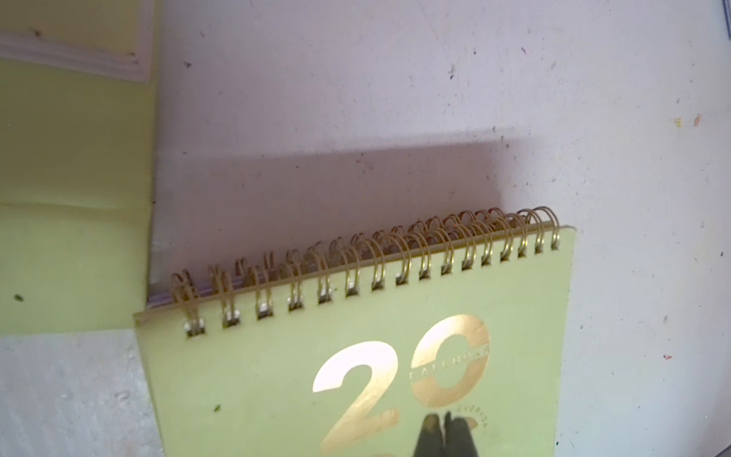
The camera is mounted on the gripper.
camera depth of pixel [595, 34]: 0.183 meters
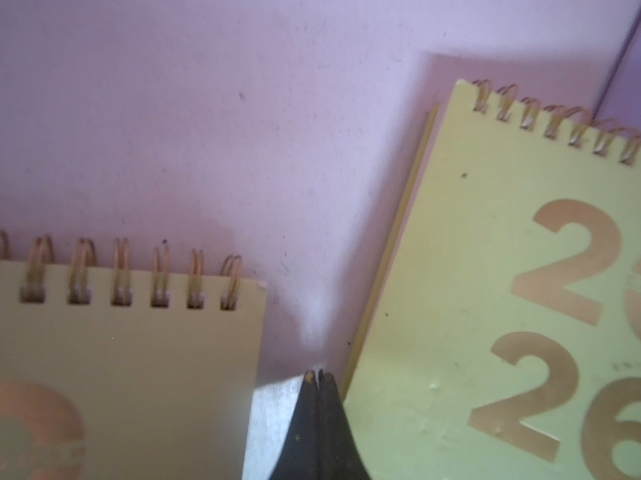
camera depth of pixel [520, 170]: 0.097 meters
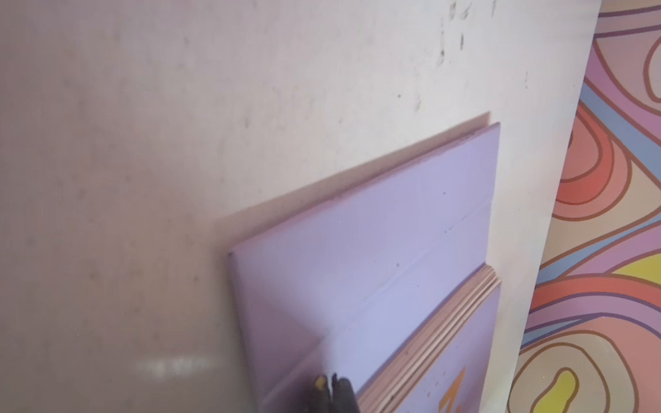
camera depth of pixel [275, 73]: 0.069 meters
